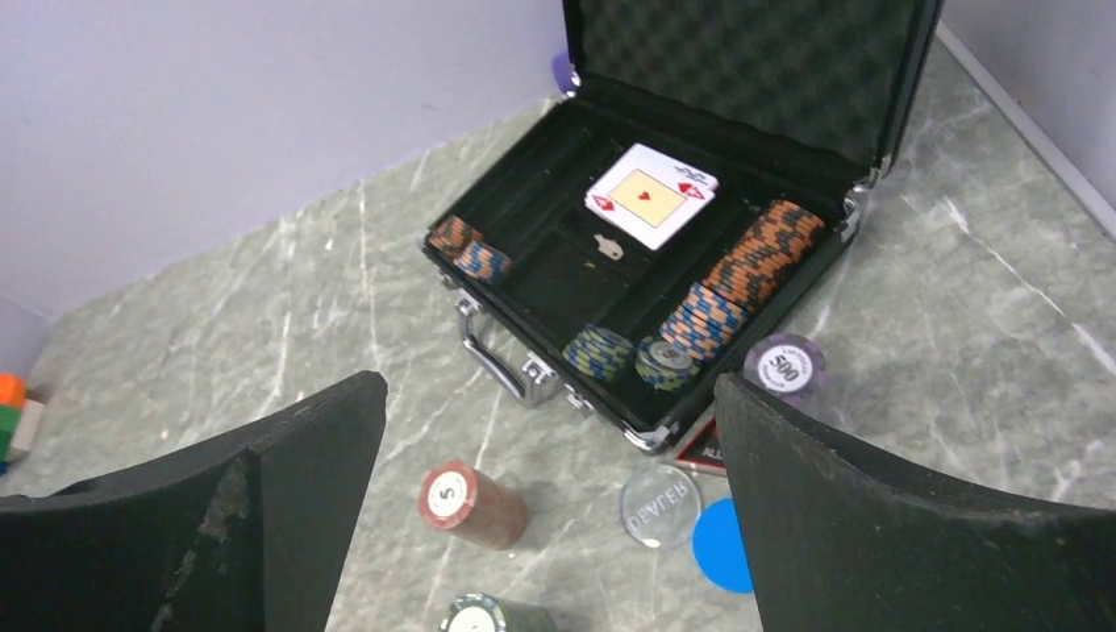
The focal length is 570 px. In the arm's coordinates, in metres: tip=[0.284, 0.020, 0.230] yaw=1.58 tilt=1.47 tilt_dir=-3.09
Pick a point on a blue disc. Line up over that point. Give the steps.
Blue disc: at (719, 540)
Spot straight below the gripper: (718, 551)
Gap right in the picture ≈ 0.001 m
Gap up in the picture ≈ 0.006 m
Picture right, in the arm's axes = (cos(yaw), sin(yaw)) = (cos(1.58), sin(1.58)) = (-0.009, 1.000)
Picture up, in the arm's axes = (-sin(yaw), cos(yaw)) = (-1.000, -0.009)
Move = gap right × picture right + gap up × picture up = 0.001 × (-0.009, 1.000) + 0.006 × (-1.000, -0.009) = (-0.006, 0.001) m
Goal = tip + move = (0.284, 0.020) + (-0.006, 0.001) = (0.278, 0.021) m
Distance to move = √((-0.006)² + 0.001²) = 0.006 m
Already lined up (within 0.02 m)? 0.006 < 0.02, so yes
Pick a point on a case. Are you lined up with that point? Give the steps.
Case: at (757, 86)
Spot straight below the gripper: (718, 551)
Gap right in the picture ≈ 0.082 m
Gap up in the picture ≈ 0.284 m
Picture right, in the arm's axes = (cos(yaw), sin(yaw)) = (cos(1.58), sin(1.58)) = (-0.009, 1.000)
Picture up, in the arm's axes = (-sin(yaw), cos(yaw)) = (-1.000, -0.009)
Move = gap right × picture right + gap up × picture up = 0.082 × (-0.009, 1.000) + 0.284 × (-1.000, -0.009) = (-0.285, 0.079) m
Goal = tip + move = (0.284, 0.020) + (-0.285, 0.079) = (-0.001, 0.099) m
Distance to move = √((-0.285)² + 0.079²) = 0.296 m
Lined up (within 0.02 m)? 0.296 ≥ 0.02, so no
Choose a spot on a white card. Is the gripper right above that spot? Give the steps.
White card: at (649, 194)
Spot straight below the gripper: (718, 551)
Gap right in the picture ≈ -0.012 m
Gap up in the picture ≈ 0.257 m
Picture right, in the arm's axes = (cos(yaw), sin(yaw)) = (cos(1.58), sin(1.58)) = (-0.009, 1.000)
Picture up, in the arm's axes = (-sin(yaw), cos(yaw)) = (-1.000, -0.009)
Move = gap right × picture right + gap up × picture up = -0.012 × (-0.009, 1.000) + 0.257 × (-1.000, -0.009) = (-0.257, -0.014) m
Goal = tip + move = (0.284, 0.020) + (-0.257, -0.014) = (0.027, 0.006) m
Distance to move = √((-0.257)² + (-0.014)²) = 0.257 m
Lined up (within 0.02 m)? 0.257 ≥ 0.02, so no
